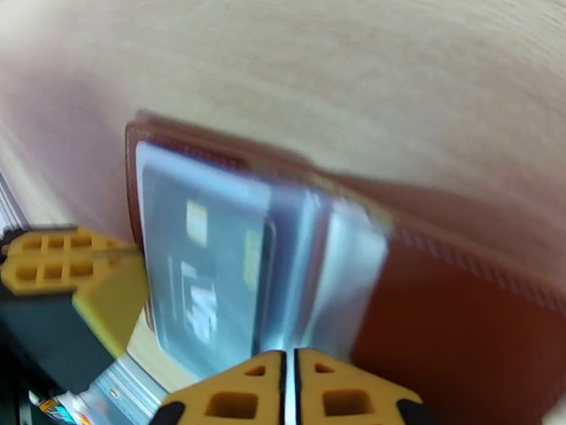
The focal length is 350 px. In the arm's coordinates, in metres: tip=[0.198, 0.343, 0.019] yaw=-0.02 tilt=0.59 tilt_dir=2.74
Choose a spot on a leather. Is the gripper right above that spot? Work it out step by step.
Leather: pixel (491, 346)
Where the gripper would land: (314, 343)
Gap right in the image ≈ 0.052 m
Gap up in the image ≈ 0.013 m
Image right, in the arm's axes = (cos(yaw), sin(yaw)) = (cos(-0.02), sin(-0.02)) = (1.000, -0.020)
Image up, in the arm's axes = (-sin(yaw), cos(yaw)) = (0.020, 1.000)
Move = gap right × image right + gap up × image up = 0.052 × (1.000, -0.020) + 0.013 × (0.020, 1.000) = (0.052, 0.012) m
New position = tip + move = (0.198, 0.343) + (0.052, 0.012) = (0.250, 0.355) m
Distance to move = √(0.052² + 0.012²) = 0.053 m
Lined up (within 0.02 m)? 0.053 ≥ 0.02, so no
